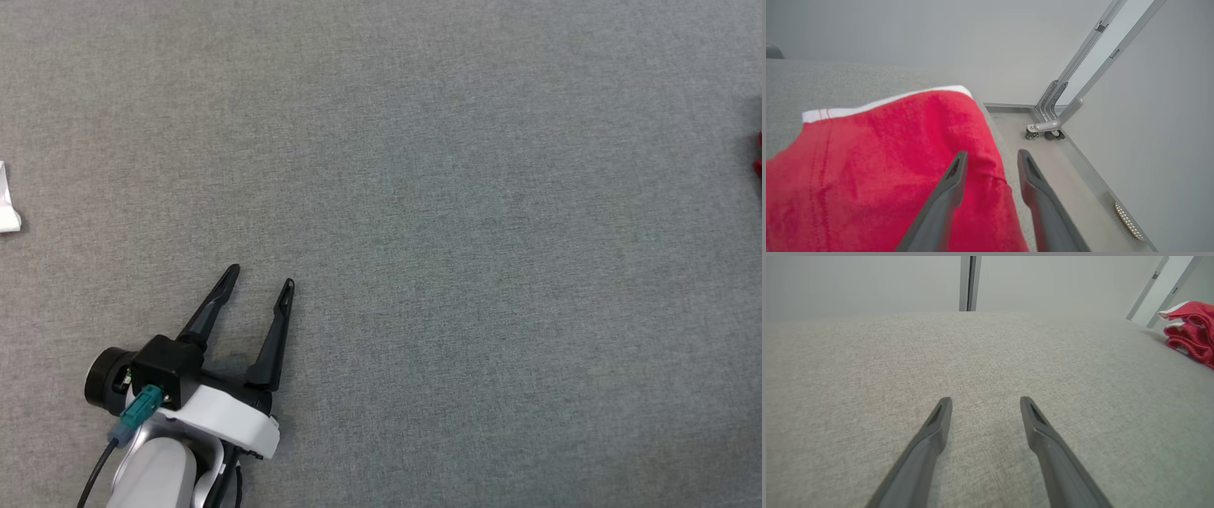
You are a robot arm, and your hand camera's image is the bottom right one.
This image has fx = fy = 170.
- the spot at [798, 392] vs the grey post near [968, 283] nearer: The spot at [798, 392].
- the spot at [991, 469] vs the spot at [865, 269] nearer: The spot at [991, 469].
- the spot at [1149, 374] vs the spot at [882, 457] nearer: The spot at [882, 457].
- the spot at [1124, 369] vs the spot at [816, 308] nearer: The spot at [1124, 369].
